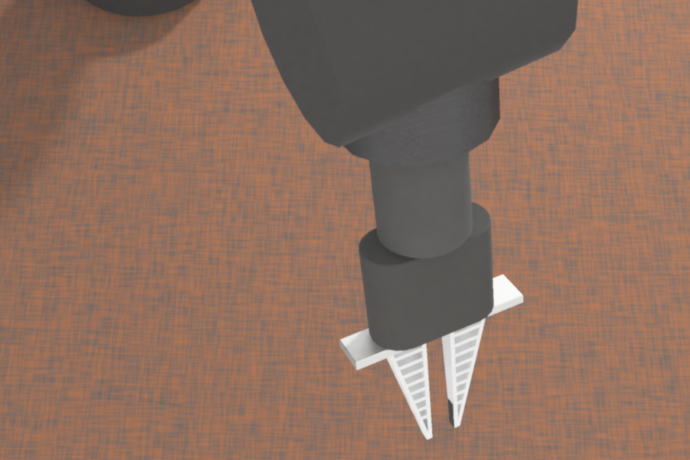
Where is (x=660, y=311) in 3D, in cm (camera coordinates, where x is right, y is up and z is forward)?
(22.9, -5.9, 86.4)

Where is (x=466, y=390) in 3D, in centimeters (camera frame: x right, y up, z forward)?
(7.2, -9.6, 70.8)

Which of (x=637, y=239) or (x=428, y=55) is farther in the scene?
(x=637, y=239)

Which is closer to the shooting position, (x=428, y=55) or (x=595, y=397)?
(x=428, y=55)

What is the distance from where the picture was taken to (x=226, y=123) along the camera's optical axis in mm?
923

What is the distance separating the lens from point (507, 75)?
0.946m

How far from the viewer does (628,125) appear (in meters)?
0.929

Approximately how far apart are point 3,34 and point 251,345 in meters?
0.333

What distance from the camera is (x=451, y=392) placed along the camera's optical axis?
0.706 meters

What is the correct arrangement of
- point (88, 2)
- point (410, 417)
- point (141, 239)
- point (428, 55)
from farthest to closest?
1. point (88, 2)
2. point (141, 239)
3. point (410, 417)
4. point (428, 55)

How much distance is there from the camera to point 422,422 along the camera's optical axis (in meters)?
0.707

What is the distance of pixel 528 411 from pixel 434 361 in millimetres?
74

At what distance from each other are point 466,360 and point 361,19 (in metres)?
0.271

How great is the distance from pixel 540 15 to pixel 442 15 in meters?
0.049

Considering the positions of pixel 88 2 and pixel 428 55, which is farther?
pixel 88 2

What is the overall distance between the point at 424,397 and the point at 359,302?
0.584 ft

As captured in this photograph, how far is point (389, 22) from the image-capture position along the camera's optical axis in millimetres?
488

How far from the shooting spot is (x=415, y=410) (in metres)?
0.697

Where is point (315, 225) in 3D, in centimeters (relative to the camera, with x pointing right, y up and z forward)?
(-2.2, 0.3, 88.8)

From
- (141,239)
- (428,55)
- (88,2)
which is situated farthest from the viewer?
(88,2)

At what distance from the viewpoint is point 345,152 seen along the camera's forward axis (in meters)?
0.914

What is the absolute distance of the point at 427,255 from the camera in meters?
0.607

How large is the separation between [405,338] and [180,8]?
1.420 feet
